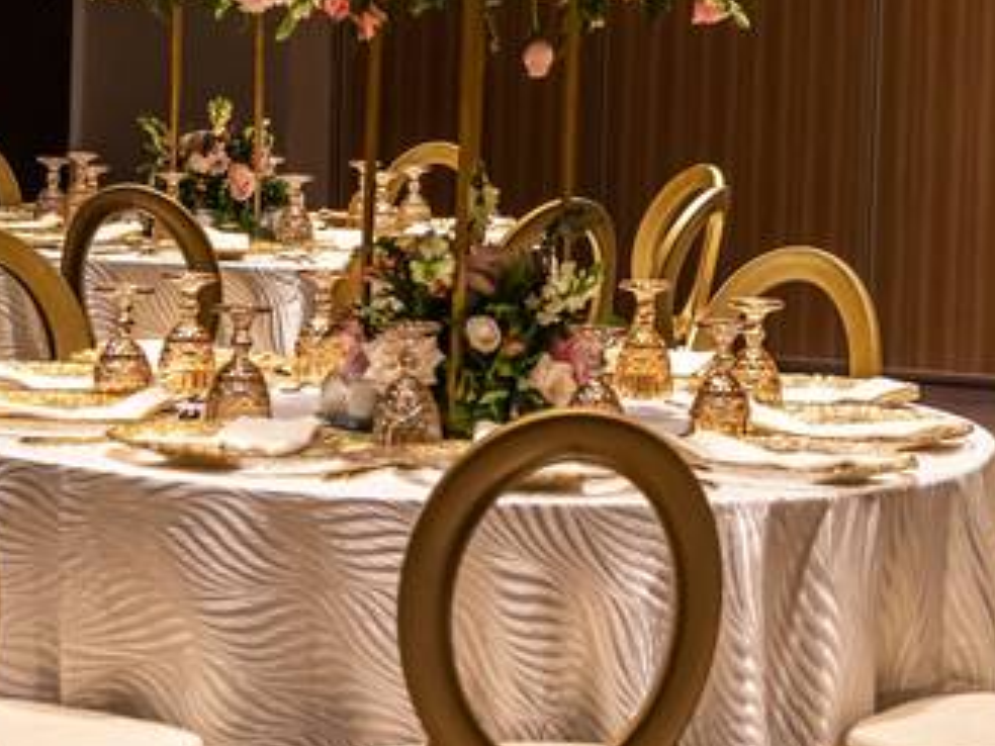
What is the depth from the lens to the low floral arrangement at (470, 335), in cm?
415.2
